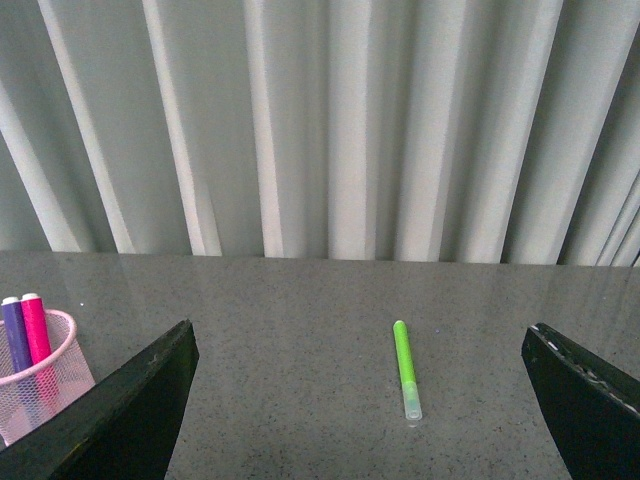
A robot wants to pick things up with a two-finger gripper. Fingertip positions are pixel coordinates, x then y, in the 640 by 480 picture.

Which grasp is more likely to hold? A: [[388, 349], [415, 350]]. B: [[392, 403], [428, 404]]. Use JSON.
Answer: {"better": "A", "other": "off_balance"}

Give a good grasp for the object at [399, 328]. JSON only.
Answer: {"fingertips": [[387, 366], [421, 367]]}

